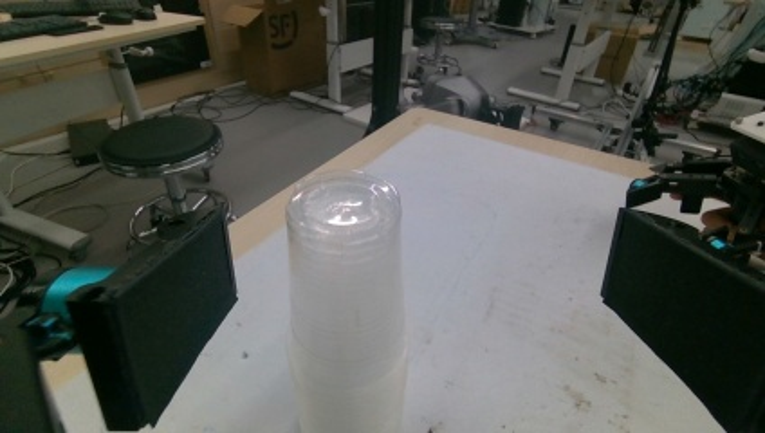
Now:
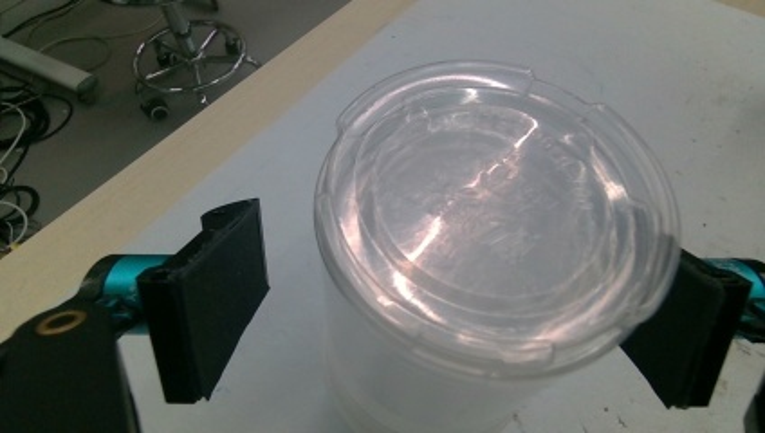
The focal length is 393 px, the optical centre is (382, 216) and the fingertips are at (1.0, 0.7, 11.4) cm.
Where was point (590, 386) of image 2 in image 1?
[491, 411]
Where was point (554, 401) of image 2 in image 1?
[464, 423]
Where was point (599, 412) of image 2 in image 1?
[499, 429]
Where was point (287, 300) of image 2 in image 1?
[263, 364]
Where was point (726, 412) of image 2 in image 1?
[590, 423]
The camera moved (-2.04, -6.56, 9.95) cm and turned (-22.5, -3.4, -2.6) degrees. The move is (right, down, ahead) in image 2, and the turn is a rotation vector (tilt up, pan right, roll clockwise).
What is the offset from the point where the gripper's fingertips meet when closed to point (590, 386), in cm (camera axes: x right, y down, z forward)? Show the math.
Same point in image 1: (491, 411)
Lens distortion: small
Corrected for the turn = (491, 411) rotated by (22.5, 3.4, 2.6) degrees = (499, 249)
Shift in y = 249 - 386 = -137 px
Pixels from centre = 249 - 216 = 33 px
Depth = (focal length * move down - pixels from centre * move ahead) / shift = (393 * (-6.56) - 33 * 9.95) / (-137) = (-2578.08 - 328.35) / (-137) = -2906.43 / (-137) = 21.2 cm
Right of the camera ≈ 11.3 cm
Down from the camera ≈ 9.3 cm
From the fingertips = (right, down, depth) - fingertips = (11.3, 9.3, 21.2) - (1.0, 0.7, 11.4) = (10.3, 8.6, 9.8) cm
Between the fingers? no
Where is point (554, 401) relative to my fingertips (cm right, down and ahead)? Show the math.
Same point in image 1: (464, 423)
Lens distortion: small
Corrected for the turn = (464, 423) rotated by (22.5, 3.4, 2.6) degrees = (473, 257)
Shift in y = 257 - 401 = -144 px
Pixels from centre = 257 - 216 = 41 px
Depth = (focal length * move down - pixels from centre * move ahead) / shift = (393 * (-6.56) - 41 * 9.95) / (-144) = (-2578.08 - 407.95) / (-144) = -2986.03 / (-144) = 20.7 cm
Right of the camera = (x - centre x) * depth / focal length = (554 - 382) * 20.7 / 393 = 9.1 cm
Down from the camera = (y - centre y) * depth / focal length = (401 - 216) * 20.7 / 393 = 9.7 cm
From the fingertips = (right, down, depth) - fingertips = (9.1, 9.7, 20.7) - (1.0, 0.7, 11.4) = (8.1, 9.0, 9.3) cm
Between the fingers? no
